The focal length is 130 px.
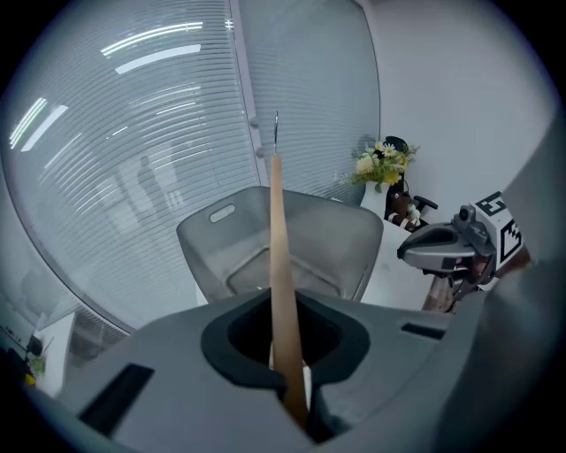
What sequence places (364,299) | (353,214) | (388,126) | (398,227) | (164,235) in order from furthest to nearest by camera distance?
(388,126)
(398,227)
(164,235)
(364,299)
(353,214)

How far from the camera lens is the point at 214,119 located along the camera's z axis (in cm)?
34.0

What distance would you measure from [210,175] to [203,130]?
0.499ft

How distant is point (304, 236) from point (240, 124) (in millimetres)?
430

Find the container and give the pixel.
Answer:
[354,249]

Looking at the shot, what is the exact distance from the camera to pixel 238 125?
38.6 cm

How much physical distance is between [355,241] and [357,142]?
878 mm

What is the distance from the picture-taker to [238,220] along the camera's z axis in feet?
1.294

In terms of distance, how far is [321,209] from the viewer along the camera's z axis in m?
0.274

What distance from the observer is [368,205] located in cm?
37.3

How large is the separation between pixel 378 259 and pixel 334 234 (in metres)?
0.256

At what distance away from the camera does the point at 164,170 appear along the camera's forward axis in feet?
1.066

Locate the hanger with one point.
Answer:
[279, 257]

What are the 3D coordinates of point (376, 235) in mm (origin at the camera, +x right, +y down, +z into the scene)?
(149, 19, 185)

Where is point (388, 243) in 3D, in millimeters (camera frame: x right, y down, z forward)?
(402, 77, 423)

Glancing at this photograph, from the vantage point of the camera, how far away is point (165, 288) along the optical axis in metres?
0.472

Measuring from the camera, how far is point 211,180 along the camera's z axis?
1.394 feet

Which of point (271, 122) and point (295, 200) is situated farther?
point (271, 122)

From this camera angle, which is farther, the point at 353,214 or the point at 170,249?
the point at 170,249
